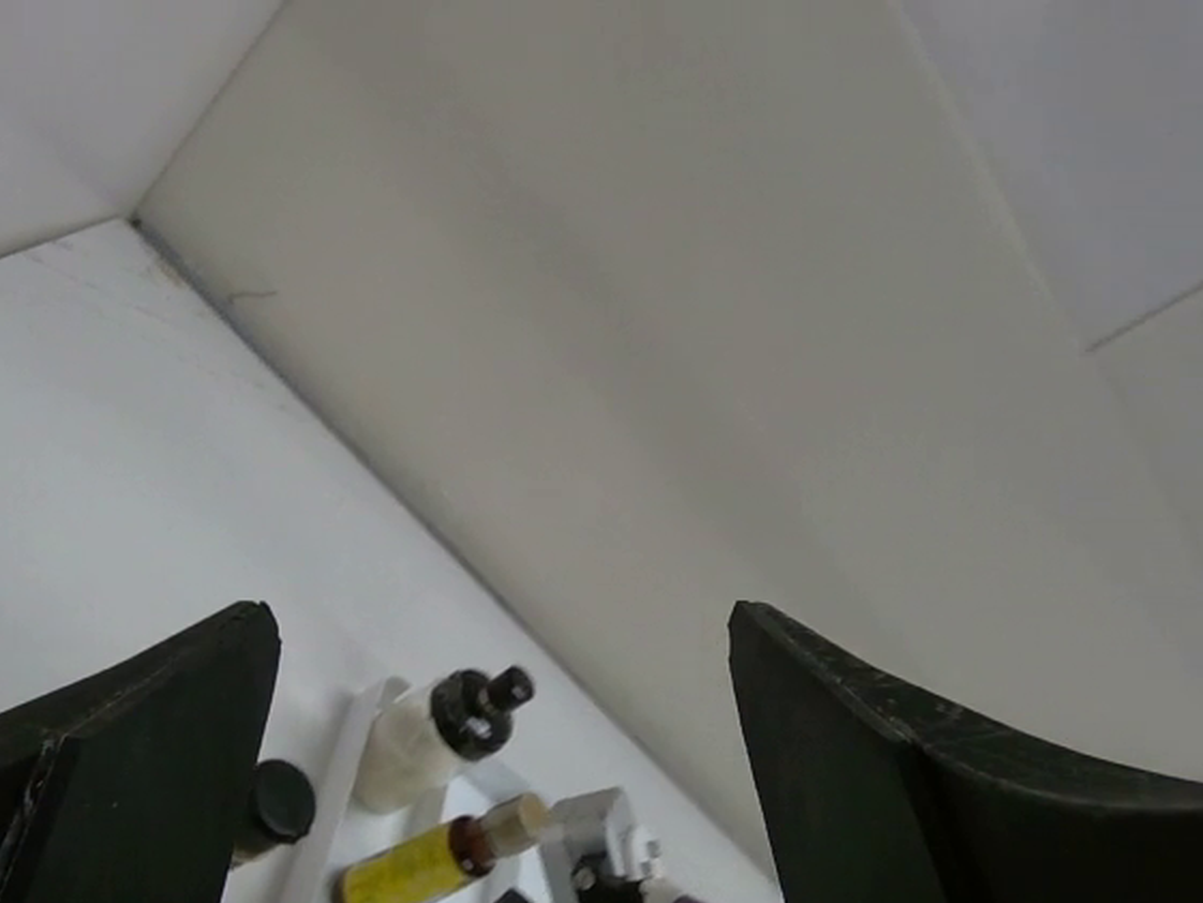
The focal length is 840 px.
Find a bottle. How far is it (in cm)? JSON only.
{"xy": [429, 867], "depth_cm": 47.0}
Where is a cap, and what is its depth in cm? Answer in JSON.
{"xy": [511, 824], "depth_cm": 45.0}
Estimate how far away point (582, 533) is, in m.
0.830
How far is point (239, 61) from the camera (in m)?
0.648
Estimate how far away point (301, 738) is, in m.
0.559
